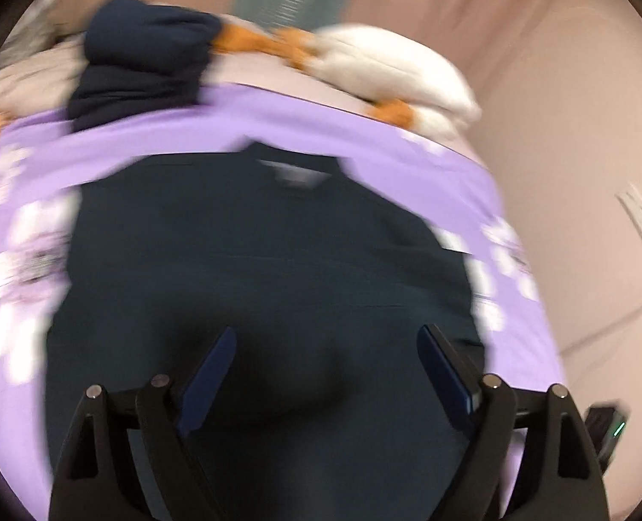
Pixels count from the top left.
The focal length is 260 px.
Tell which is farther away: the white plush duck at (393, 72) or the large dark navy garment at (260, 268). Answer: the white plush duck
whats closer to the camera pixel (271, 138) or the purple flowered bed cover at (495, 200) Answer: pixel (271, 138)
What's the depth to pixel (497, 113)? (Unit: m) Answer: 0.976 metres
